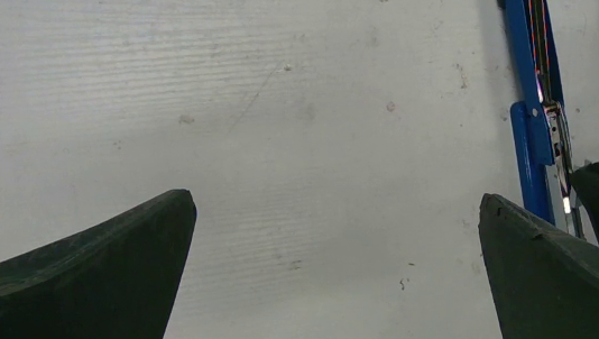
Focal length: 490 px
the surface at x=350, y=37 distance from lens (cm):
32.3
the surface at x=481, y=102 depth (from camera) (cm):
35.2
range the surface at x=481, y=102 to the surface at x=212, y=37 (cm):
19.9
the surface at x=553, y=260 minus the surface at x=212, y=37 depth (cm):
-21.5
